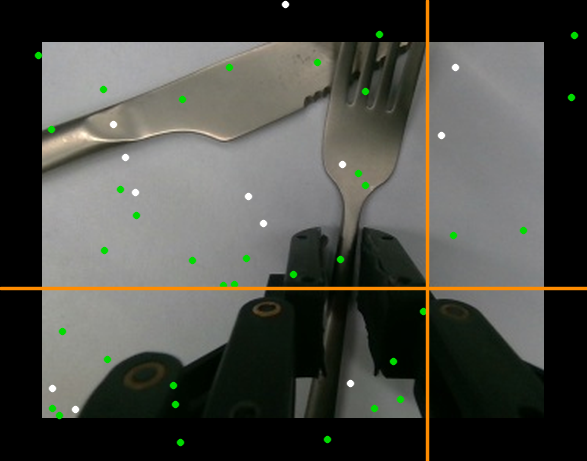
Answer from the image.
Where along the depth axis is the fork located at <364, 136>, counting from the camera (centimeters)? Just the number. 9.8
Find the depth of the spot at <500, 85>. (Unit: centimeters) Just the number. 9.7
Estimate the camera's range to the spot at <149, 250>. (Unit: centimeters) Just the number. 10.7
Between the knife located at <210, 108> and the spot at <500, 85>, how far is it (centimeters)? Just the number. 8.5
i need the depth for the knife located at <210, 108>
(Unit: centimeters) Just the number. 9.9
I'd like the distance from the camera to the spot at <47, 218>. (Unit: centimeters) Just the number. 10.7
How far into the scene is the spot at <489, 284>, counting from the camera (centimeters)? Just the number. 10.5
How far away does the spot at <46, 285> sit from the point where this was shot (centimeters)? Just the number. 11.0
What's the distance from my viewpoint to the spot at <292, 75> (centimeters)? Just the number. 9.7
